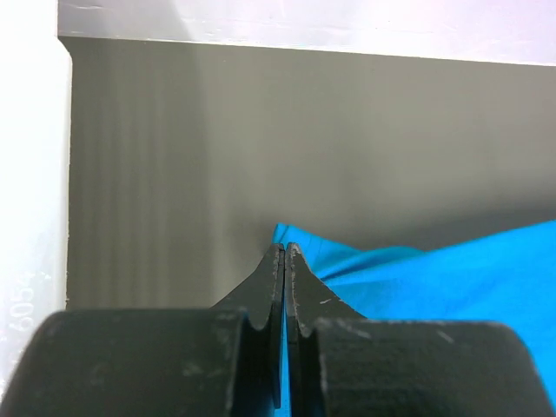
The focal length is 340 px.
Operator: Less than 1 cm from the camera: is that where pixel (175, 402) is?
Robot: Nope
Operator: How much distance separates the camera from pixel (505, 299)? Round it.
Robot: Roughly 24 cm
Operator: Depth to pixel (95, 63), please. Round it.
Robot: Roughly 19 cm
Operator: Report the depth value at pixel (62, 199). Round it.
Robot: Roughly 8 cm
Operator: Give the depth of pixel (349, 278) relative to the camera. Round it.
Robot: Roughly 20 cm
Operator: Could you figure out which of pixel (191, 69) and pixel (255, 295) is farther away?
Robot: Pixel (191, 69)
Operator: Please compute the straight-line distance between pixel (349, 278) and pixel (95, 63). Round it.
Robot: Roughly 19 cm
